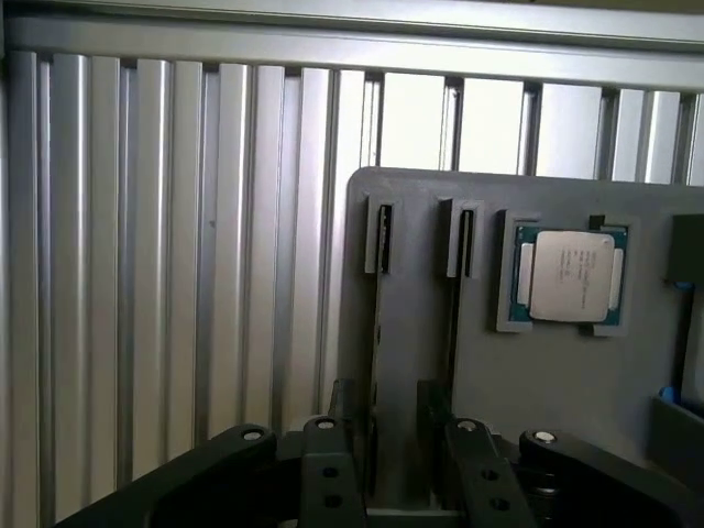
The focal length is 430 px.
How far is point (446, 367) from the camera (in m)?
0.215
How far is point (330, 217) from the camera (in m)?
0.217
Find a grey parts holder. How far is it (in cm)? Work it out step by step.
Pixel: (419, 318)
Edges: (341, 335), (676, 353)
Size in pixels = √((676 − 341)² + (353 − 335)²) = 335 px
Actual size ≈ 17.0 cm
Depth = focal length × actual size / size in pixels = 430 × 17.0 / 335 = 21.8 cm
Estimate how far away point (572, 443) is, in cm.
9.8
